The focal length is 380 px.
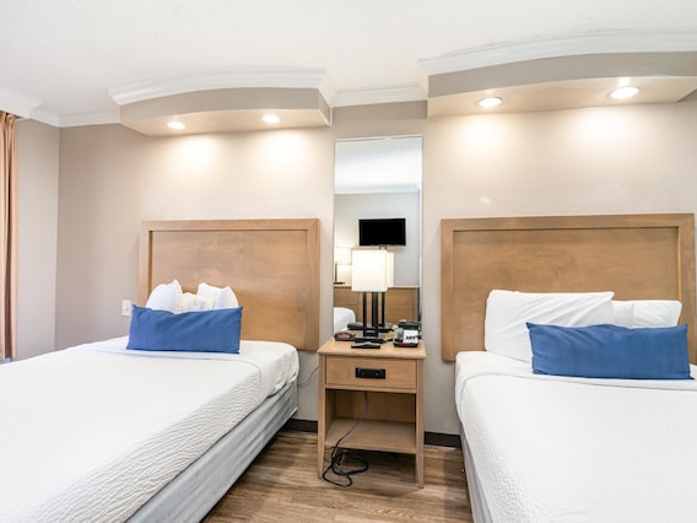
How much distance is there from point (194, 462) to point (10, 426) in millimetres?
629

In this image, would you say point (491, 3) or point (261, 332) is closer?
point (491, 3)

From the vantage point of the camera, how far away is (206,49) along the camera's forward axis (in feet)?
7.21

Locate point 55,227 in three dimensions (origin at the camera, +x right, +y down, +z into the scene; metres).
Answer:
(-2.48, -0.29, 3.27)

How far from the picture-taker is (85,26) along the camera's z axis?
6.55 feet

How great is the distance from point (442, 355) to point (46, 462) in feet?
6.89

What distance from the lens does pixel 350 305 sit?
2.74 metres

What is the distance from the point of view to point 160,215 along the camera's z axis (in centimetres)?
306

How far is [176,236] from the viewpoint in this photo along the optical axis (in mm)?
2981

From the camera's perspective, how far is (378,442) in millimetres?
2226

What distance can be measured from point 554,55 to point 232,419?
254cm

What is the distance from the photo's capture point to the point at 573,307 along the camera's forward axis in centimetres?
211

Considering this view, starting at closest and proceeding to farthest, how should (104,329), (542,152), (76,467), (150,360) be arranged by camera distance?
1. (76,467)
2. (150,360)
3. (542,152)
4. (104,329)

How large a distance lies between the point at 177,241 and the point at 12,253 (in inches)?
47.2

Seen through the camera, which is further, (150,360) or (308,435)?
(308,435)

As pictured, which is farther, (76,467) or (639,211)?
(639,211)

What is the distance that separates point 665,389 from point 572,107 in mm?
1724

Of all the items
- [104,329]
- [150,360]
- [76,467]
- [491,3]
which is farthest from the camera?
[104,329]

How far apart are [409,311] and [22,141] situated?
327cm

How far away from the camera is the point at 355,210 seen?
2.75 m

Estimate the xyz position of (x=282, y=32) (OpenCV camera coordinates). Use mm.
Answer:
(-348, -1213, 2038)

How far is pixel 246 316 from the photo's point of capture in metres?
2.82

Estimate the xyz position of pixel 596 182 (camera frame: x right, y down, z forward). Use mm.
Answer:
(1566, -498, 2415)
